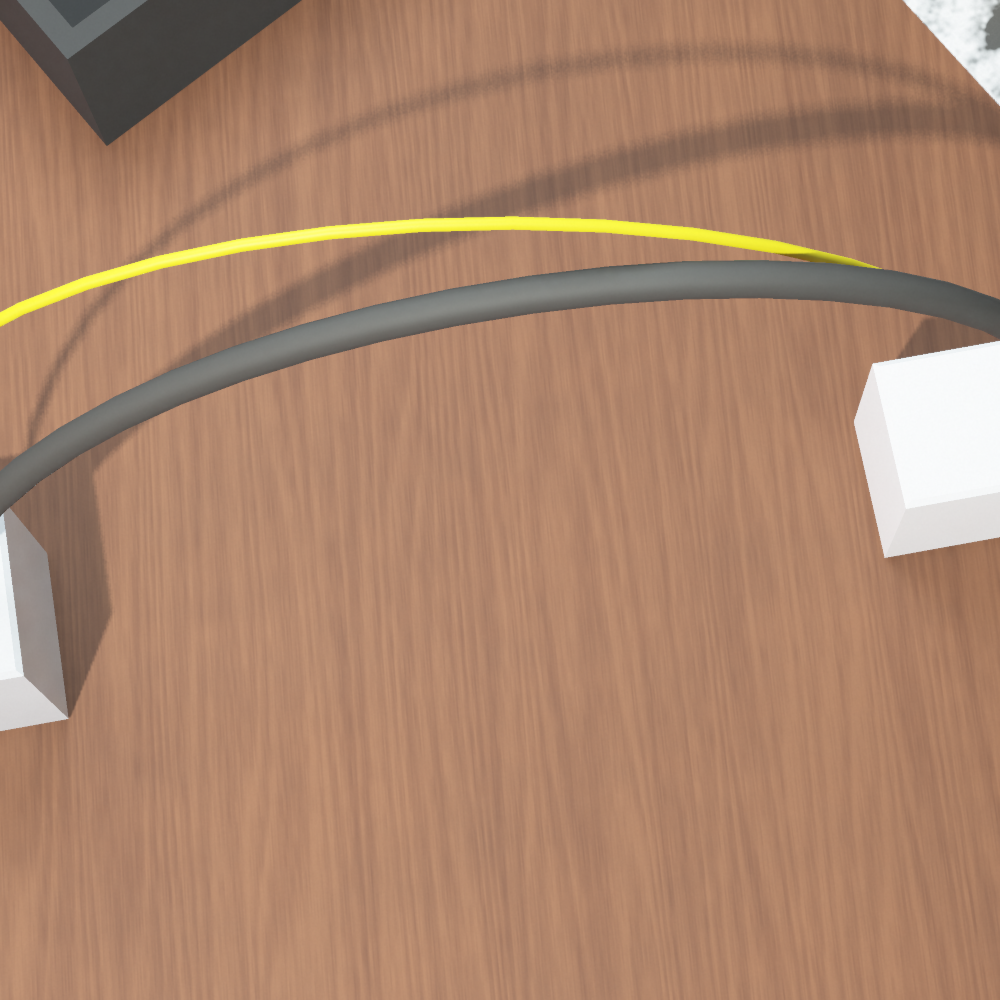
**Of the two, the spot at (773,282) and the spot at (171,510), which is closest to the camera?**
The spot at (773,282)

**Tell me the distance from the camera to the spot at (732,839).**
About 34.8 in

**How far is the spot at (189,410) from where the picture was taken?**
About 36.8 in

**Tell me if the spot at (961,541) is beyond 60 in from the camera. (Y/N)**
N

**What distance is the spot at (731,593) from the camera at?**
About 35.8 in

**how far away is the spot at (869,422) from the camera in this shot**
About 35.0 in

